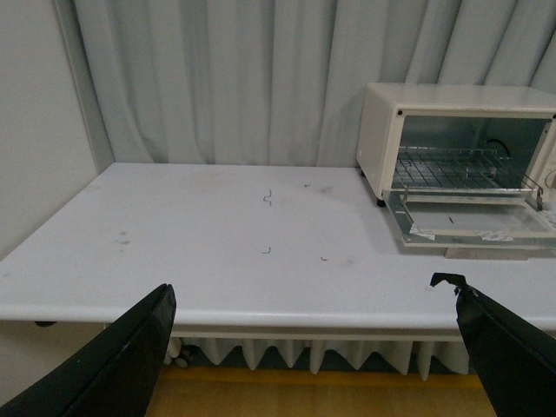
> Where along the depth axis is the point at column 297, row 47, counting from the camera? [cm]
68.4 cm
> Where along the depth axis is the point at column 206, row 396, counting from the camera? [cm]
92.1 cm
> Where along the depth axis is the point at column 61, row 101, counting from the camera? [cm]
64.8 cm
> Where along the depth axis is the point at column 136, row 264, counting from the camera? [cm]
51.0 cm
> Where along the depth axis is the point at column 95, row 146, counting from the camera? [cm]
76.3 cm
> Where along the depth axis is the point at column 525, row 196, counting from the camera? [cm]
60.7 cm
